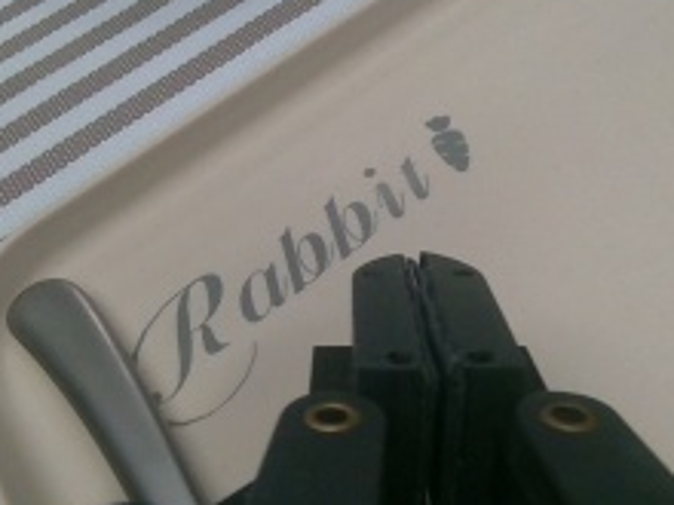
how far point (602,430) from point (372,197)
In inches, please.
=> 4.0 in
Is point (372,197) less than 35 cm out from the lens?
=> Yes
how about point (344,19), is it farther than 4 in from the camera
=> Yes
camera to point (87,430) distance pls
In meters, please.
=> 0.136 m
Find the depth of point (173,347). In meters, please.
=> 0.148 m
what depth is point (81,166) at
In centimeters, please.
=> 19.2 cm
